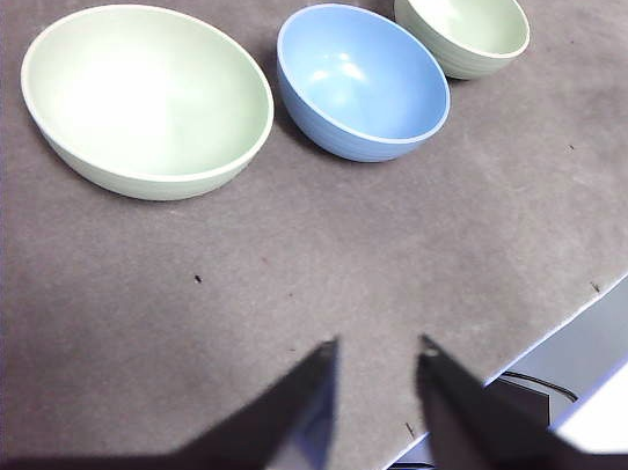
The real-world width of the blue bowl is close to thirteen centimetres.
The estimated depth of the blue bowl from the camera is forty-five centimetres.
